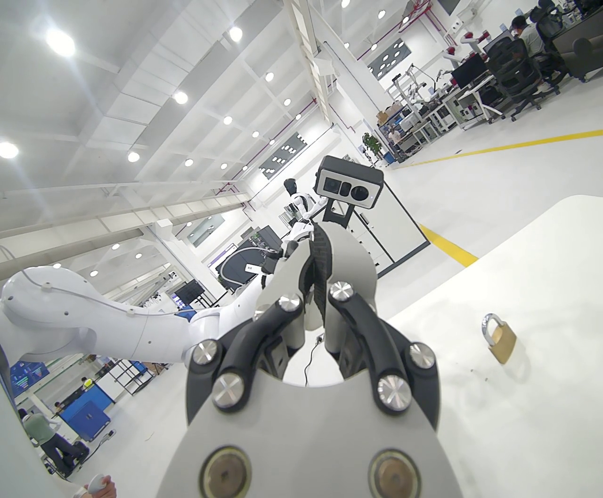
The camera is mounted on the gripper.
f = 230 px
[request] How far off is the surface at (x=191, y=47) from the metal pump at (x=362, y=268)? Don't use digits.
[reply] can't see any metal pump
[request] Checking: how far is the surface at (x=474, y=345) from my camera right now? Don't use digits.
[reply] thirty-two centimetres
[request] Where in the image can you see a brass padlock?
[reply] (x=498, y=338)
